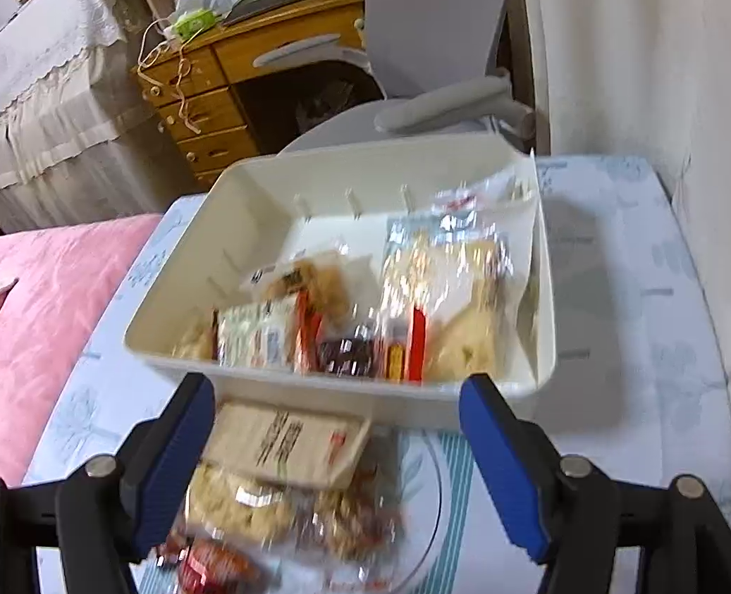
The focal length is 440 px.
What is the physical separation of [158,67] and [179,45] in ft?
0.33

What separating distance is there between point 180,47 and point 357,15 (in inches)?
22.65

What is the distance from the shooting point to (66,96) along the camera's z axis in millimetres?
1168

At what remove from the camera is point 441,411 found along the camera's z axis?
0.25 metres

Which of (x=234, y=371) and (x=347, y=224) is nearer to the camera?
(x=234, y=371)

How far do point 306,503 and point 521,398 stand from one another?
15.2 cm

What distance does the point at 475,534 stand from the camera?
24.4cm

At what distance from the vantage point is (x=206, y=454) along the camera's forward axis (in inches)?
11.07

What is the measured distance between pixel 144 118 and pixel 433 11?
3.719ft

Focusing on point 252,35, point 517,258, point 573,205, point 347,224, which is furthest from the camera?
point 252,35

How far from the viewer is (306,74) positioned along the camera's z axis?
1548 millimetres

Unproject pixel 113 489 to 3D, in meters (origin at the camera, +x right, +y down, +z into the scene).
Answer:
(-0.048, 0.039, 0.068)

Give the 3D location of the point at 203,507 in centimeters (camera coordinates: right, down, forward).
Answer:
(-11.2, 15.2, 26.6)

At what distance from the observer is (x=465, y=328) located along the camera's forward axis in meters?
0.29

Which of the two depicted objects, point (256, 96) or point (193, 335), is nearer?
point (193, 335)

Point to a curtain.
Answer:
[723, 63]

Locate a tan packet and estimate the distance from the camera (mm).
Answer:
(290, 443), 279 mm

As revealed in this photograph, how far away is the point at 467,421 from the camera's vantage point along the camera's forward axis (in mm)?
111

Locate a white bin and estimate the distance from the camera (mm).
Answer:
(364, 401), 258 mm

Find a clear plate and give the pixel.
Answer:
[424, 521]

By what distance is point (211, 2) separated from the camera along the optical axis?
120.3 cm
